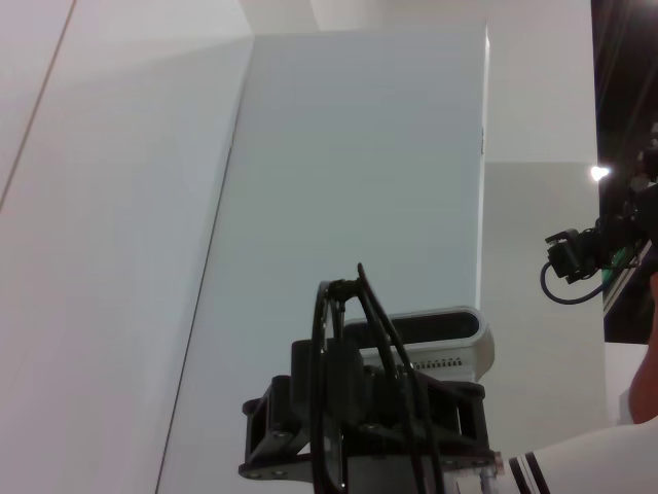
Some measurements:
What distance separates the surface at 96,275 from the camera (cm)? Around 66.0 cm
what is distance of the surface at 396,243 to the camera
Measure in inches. Around 33.2 in
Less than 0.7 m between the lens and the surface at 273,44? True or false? False
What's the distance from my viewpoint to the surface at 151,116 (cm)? Around 75.1 cm
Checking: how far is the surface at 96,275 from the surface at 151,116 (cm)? Around 21.0 cm
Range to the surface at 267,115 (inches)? Around 37.9 in
